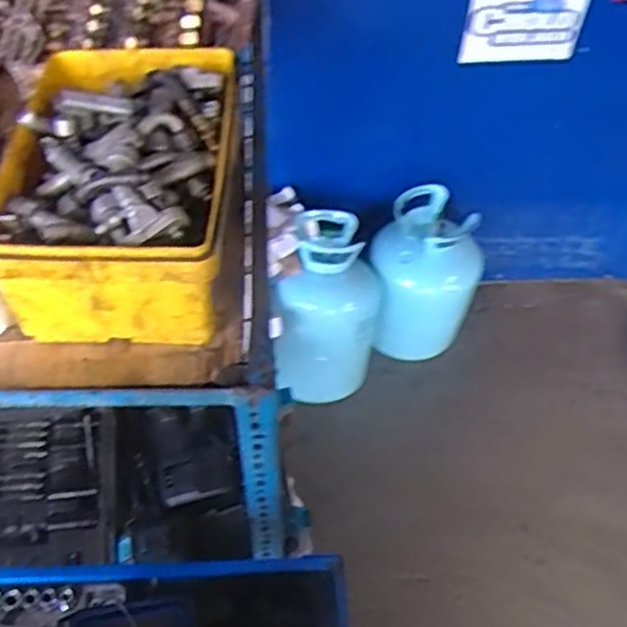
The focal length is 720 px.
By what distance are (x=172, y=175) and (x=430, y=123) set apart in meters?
1.029

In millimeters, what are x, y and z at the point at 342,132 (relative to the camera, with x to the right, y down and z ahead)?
(59, -386, 1551)

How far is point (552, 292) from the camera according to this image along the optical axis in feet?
6.263

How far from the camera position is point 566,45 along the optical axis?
1.406 metres

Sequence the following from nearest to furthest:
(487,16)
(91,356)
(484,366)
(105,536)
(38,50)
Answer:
(91,356)
(38,50)
(105,536)
(487,16)
(484,366)

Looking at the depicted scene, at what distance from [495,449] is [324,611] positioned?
1.019m

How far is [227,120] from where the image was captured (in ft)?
2.152

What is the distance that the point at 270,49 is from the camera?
1.376 metres

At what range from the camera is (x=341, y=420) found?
1.587m

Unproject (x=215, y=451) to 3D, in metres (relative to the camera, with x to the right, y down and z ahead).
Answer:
(-0.161, 0.226, 1.152)

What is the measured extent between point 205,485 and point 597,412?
1.000m

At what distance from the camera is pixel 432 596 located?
1399 mm

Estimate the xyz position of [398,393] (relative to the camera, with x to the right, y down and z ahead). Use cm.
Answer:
(18.8, 18.1, 163.6)

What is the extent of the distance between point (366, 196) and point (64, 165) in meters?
1.104

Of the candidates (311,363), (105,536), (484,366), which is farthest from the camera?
(484,366)

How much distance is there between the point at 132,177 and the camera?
556mm

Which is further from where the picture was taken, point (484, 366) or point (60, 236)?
point (484, 366)

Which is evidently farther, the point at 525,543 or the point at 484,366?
the point at 484,366

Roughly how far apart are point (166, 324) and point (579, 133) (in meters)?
1.207

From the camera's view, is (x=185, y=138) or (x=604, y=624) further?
(x=604, y=624)

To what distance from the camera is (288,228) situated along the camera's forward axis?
1.527 meters

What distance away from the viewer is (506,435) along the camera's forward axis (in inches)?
64.28

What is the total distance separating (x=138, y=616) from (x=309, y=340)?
2.889 ft
